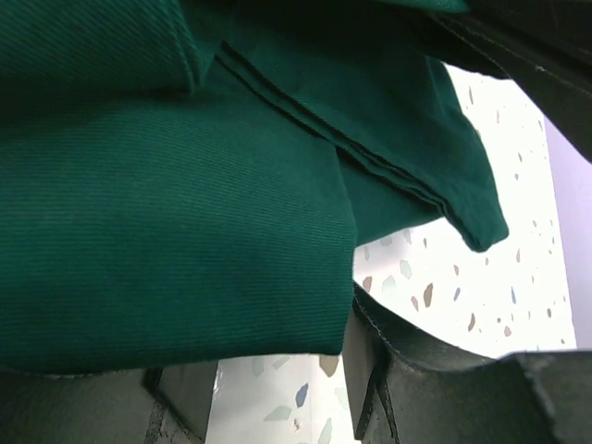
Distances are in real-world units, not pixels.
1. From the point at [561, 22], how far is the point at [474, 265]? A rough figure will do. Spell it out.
Eleven inches.
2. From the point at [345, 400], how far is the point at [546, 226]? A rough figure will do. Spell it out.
Eighteen inches.
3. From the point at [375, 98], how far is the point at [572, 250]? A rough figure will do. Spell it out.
Twenty-three inches.
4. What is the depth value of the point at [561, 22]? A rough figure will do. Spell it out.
Three inches.
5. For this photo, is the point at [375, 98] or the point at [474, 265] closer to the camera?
The point at [375, 98].
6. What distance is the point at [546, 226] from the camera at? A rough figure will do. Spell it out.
Twenty inches.
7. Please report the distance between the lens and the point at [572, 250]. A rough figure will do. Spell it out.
Twenty-three inches.
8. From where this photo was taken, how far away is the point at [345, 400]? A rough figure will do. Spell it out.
Eight inches.
